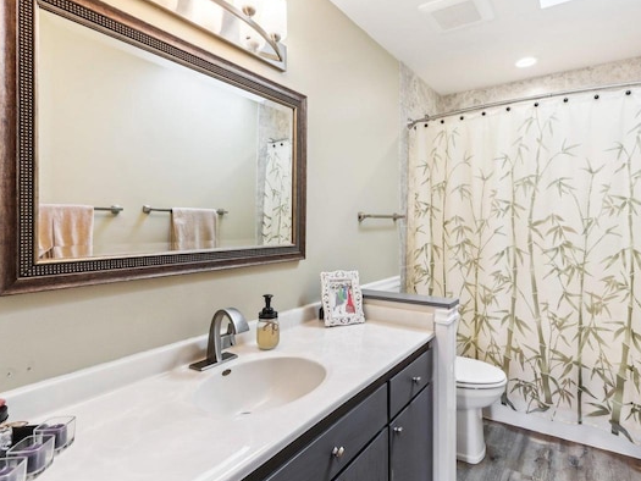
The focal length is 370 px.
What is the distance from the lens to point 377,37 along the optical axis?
2.18 meters

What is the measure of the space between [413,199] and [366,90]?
854 mm

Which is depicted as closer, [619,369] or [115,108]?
[115,108]

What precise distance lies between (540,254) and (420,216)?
804 mm

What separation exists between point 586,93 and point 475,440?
6.66 feet

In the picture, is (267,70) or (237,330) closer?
(237,330)

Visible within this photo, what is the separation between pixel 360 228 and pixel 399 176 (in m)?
0.63

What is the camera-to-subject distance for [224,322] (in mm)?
1376

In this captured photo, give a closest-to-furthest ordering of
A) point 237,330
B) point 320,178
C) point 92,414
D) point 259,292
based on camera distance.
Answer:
point 92,414 → point 237,330 → point 259,292 → point 320,178

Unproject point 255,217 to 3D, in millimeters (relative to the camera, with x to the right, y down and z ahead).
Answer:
(-257, -93, 1506)

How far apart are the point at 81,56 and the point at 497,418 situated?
2779 millimetres

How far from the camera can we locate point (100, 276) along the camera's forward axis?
104 cm

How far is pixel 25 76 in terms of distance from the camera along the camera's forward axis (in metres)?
0.91

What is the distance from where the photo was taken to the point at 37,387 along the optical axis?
3.05ft

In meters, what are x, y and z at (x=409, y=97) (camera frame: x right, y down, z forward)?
(0.66, -1.06, 2.63)

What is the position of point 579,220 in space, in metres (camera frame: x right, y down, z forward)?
(1.47, -0.11, 1.96)

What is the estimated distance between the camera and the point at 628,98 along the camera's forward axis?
1.83 meters

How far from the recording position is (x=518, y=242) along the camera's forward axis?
2.16 m

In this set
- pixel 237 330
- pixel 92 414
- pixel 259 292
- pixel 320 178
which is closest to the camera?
pixel 92 414

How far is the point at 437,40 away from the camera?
218 centimetres

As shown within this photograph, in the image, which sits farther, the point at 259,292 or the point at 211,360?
the point at 259,292

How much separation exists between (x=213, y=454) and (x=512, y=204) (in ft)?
6.92

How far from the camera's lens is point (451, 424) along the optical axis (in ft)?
5.10
